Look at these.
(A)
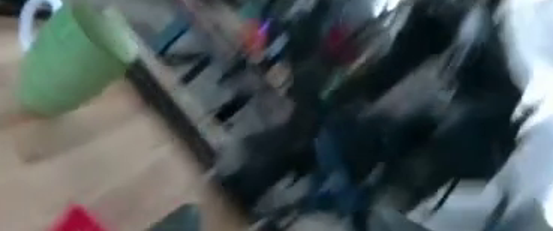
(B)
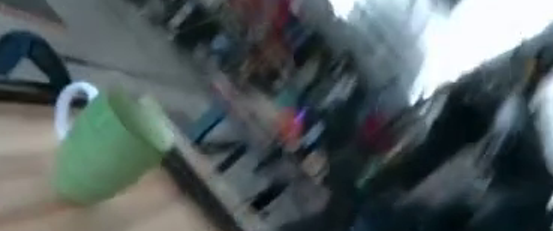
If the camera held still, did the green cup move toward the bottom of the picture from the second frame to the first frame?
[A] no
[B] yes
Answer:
[A] no
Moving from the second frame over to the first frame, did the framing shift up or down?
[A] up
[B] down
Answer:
[B] down
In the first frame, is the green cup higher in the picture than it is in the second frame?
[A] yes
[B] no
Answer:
[A] yes
